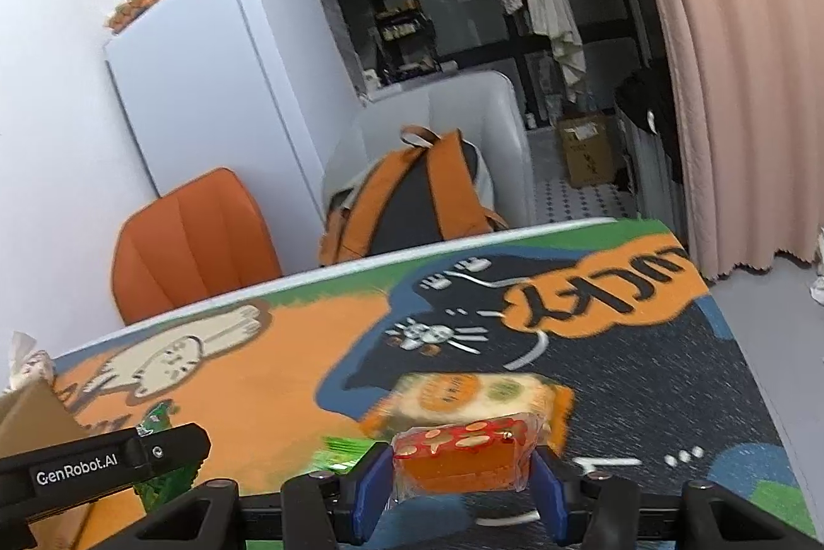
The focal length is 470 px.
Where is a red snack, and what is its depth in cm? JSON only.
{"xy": [462, 461], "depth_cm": 13.5}
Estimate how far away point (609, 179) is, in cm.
259.8
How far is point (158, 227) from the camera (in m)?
1.042
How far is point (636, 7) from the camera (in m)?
2.237
